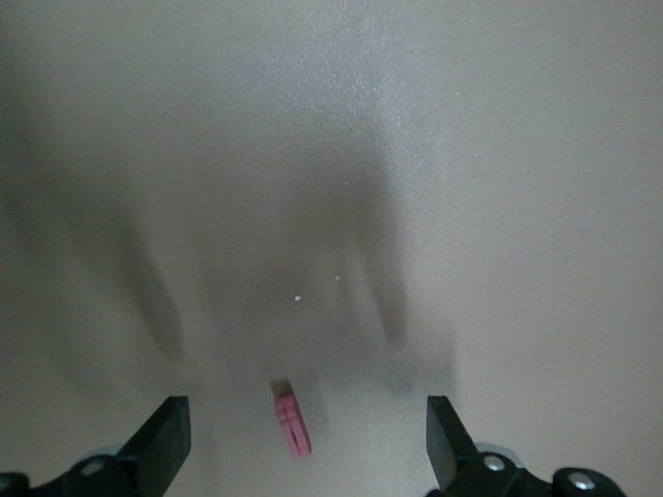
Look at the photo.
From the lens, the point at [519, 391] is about 7 inches away.
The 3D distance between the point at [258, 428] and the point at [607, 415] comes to 6 inches.
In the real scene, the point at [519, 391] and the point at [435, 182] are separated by 4 inches, point to point.
